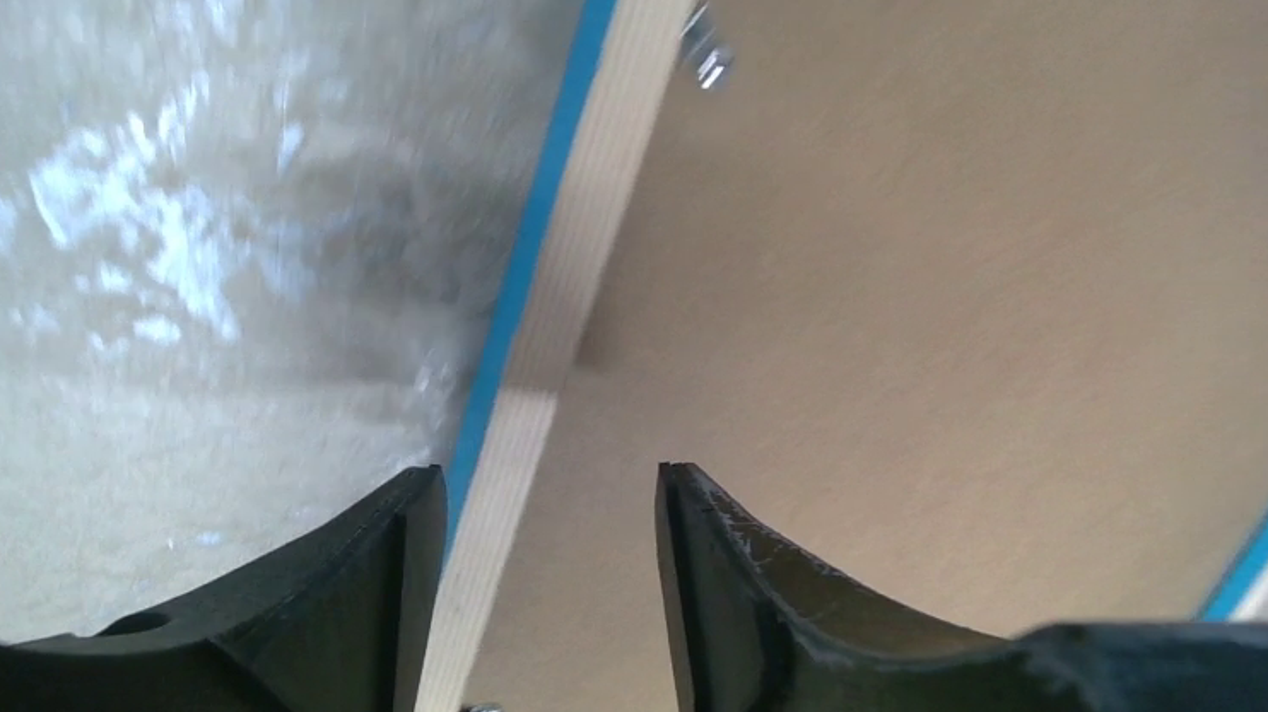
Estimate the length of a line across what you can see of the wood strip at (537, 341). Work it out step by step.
Actual size ≈ 1.4 cm
Endpoints: (518, 335), (574, 352)
Apparent size = √((574 − 518)² + (352 − 335)²) = 59 px
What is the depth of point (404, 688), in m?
0.111
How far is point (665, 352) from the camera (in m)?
0.184
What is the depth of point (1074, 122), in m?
0.190
